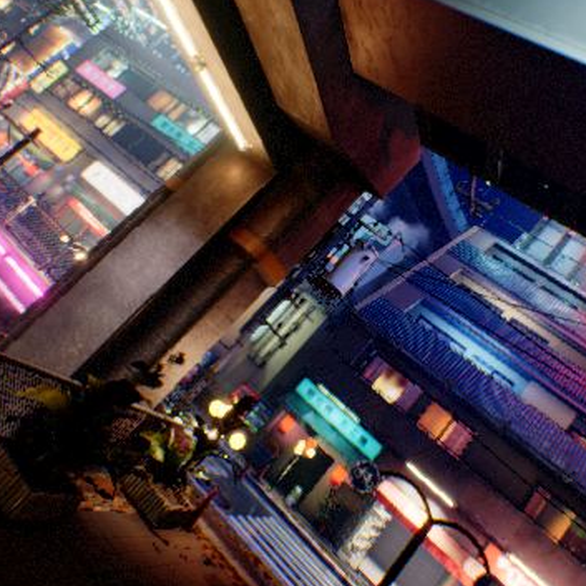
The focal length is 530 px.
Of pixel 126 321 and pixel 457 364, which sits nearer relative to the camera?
pixel 126 321

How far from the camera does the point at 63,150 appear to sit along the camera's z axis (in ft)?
109

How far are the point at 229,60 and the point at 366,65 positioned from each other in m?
2.19

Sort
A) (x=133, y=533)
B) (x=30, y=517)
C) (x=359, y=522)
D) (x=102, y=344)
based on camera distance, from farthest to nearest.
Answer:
(x=359, y=522)
(x=102, y=344)
(x=133, y=533)
(x=30, y=517)

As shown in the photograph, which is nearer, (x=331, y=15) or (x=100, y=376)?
(x=331, y=15)

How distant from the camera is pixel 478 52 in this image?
238 inches

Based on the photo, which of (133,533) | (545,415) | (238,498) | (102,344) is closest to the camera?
(133,533)

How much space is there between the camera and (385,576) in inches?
356

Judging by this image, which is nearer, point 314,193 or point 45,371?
point 45,371

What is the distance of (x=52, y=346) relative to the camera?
1078 centimetres

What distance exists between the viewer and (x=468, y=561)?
19.0 metres

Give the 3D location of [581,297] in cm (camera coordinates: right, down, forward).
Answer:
(1523, 23, 2654)

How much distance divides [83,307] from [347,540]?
15940 mm

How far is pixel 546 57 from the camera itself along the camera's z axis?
5.34m

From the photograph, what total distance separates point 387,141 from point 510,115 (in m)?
4.19

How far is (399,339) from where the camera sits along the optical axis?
2104 centimetres

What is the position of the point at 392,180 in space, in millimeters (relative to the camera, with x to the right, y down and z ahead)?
(2289, -2593, 11713)

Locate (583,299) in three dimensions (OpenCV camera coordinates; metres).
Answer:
(15.55, 0.32, 26.94)

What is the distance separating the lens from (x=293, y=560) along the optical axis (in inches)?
640

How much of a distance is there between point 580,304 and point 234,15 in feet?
84.5

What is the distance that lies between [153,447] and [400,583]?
65.4ft

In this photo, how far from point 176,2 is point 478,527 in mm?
19290

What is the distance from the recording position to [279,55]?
8123 millimetres
